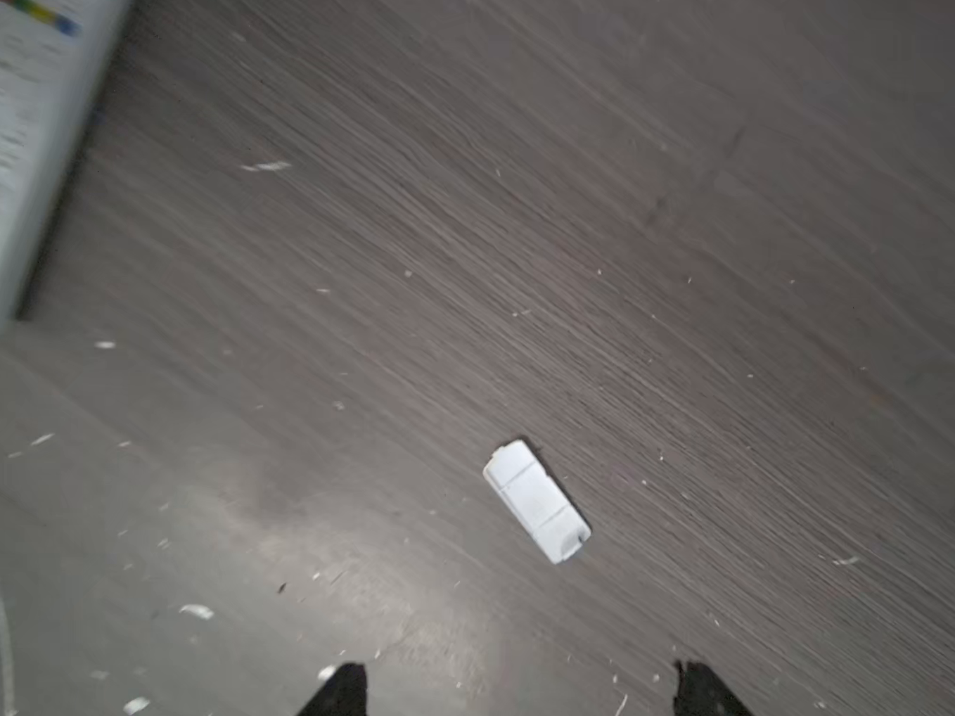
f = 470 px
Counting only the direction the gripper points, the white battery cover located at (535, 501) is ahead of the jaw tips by 13.4 centimetres.
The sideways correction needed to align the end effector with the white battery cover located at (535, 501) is 0.7 centimetres right.
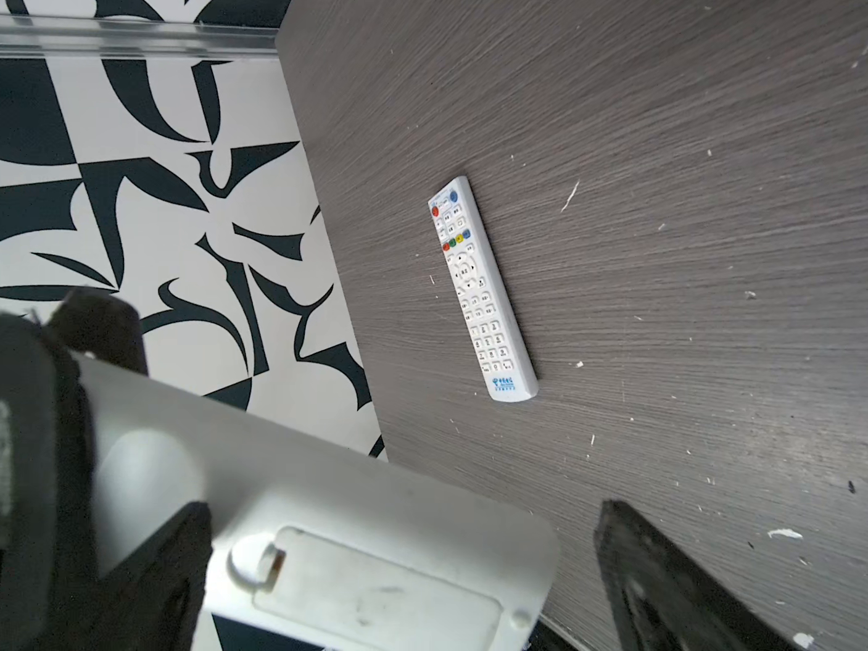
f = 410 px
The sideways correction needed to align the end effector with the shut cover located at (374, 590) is 0.7 centimetres left.
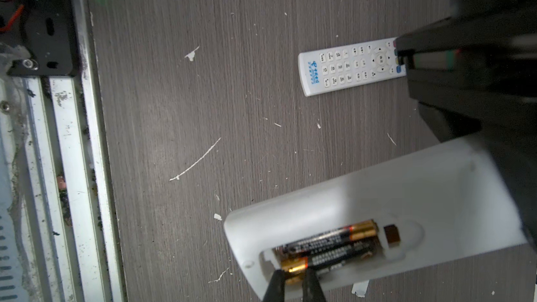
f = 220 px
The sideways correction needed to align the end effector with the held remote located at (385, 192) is 3.6 centimetres right.
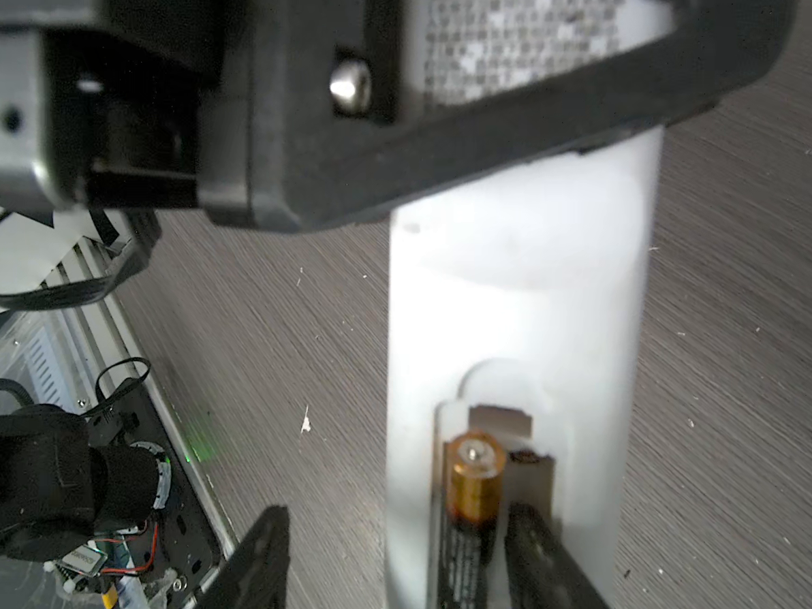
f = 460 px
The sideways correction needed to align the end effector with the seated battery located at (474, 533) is 1.5 centimetres right.
